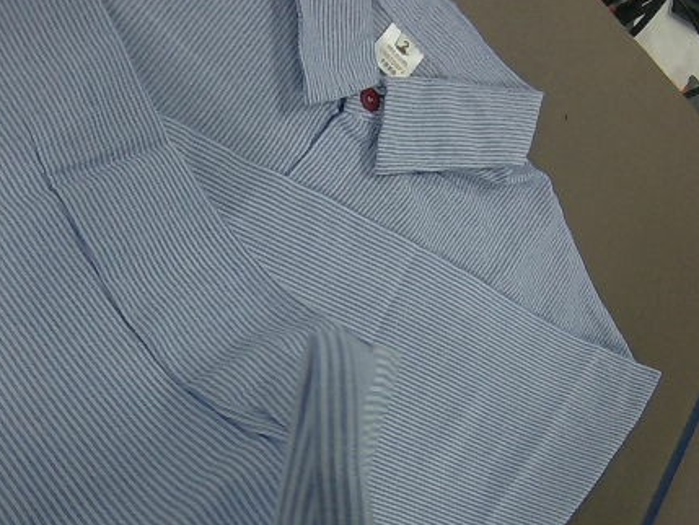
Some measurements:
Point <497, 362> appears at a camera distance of 45.1 cm.
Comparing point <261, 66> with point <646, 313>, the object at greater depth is point <646, 313>.
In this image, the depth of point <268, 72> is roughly 38.1 cm.
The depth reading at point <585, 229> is 49.4 cm.
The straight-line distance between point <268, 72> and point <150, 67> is 6.0 cm.
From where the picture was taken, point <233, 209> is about 36.9 cm away.
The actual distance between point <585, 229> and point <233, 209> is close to 24.1 cm.
